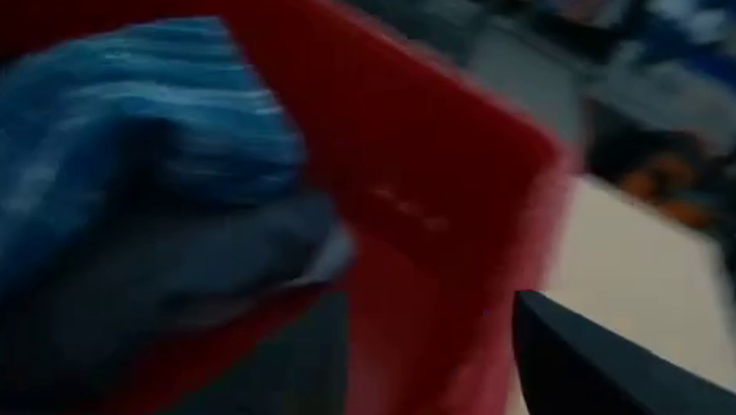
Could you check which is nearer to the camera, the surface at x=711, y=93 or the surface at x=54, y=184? the surface at x=54, y=184
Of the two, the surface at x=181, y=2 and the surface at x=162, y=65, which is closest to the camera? the surface at x=162, y=65
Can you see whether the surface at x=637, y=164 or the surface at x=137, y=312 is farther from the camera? the surface at x=637, y=164
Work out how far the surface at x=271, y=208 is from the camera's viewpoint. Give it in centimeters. 36.8 centimeters
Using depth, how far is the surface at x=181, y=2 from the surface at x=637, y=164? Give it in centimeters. 222.0 centimeters
